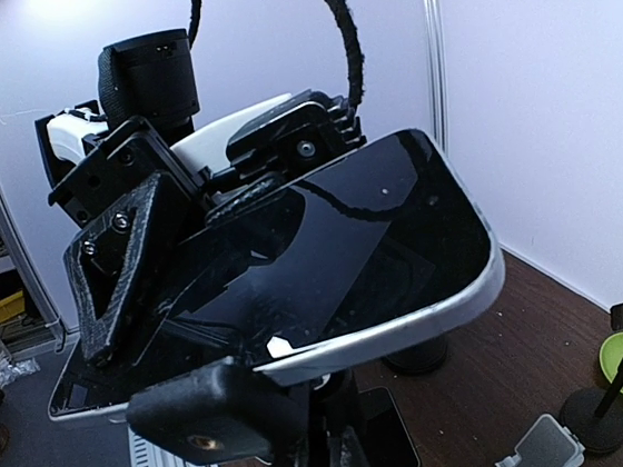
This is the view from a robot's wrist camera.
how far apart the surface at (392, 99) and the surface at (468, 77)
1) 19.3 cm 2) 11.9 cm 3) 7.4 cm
1)
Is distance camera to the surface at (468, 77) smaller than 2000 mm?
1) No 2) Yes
2)
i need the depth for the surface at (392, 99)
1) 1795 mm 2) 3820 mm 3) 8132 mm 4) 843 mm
4)
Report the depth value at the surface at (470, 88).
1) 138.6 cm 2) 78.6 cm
2)
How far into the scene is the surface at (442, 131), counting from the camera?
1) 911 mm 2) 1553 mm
1)
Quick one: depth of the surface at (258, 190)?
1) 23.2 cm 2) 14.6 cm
2)
